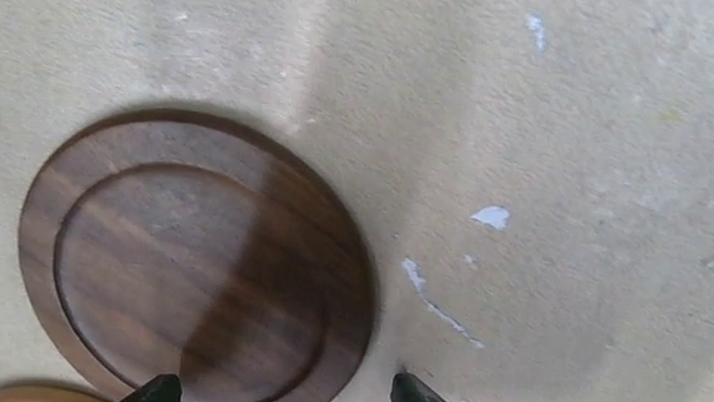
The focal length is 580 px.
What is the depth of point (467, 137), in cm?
11.6
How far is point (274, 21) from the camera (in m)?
0.112
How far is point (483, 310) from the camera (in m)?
0.135
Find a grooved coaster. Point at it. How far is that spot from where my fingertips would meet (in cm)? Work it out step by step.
Where the fingertips would meet: at (285, 387), depth ≈ 14.8 cm
Grooved coaster: at (188, 251), depth ≈ 13.5 cm
Ahead = object depth - fingertip depth = 13.5 - 14.8 = -1.3 cm
Right of the fingertips ≈ -2.2 cm
Down from the fingertips ≈ -3.4 cm
Straight-line distance = √(ahead² + right² + down²) = √((-1.3)² + (-2.2)² + (-3.4)²) = 4.3 cm
